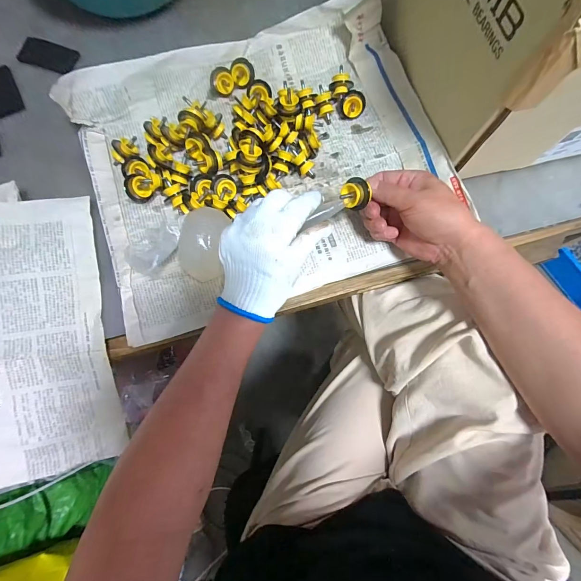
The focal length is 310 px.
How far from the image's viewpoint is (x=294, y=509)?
0.368m

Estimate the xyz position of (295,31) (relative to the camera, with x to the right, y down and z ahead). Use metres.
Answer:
(0.006, -0.369, 0.454)

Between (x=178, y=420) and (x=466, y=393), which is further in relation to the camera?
(x=466, y=393)

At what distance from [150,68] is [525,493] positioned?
68.9 cm

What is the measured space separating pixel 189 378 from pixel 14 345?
22.0 centimetres

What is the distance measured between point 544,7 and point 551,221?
264 mm

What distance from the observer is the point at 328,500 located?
1.222ft

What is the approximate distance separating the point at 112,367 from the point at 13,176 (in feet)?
0.975

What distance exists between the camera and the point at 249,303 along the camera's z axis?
0.327m

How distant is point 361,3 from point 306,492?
62.6 centimetres

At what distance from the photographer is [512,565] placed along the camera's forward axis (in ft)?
1.056

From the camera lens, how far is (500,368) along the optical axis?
12.51 inches

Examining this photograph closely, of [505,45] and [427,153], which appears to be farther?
[427,153]

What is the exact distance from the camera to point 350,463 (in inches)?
15.42

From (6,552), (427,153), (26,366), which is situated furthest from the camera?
(6,552)

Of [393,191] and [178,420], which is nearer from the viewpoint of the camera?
[178,420]

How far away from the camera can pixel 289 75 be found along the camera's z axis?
18.31 inches

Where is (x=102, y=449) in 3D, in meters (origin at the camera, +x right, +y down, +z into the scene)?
(-0.237, 0.201, 0.389)

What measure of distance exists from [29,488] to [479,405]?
0.797 m

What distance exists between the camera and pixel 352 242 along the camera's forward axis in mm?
402

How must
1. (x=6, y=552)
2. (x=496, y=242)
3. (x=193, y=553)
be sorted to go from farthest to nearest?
1. (x=193, y=553)
2. (x=6, y=552)
3. (x=496, y=242)

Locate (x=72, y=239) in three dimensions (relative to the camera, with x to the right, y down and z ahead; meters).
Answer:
(-0.267, -0.061, 0.382)

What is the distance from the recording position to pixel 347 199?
0.342 metres
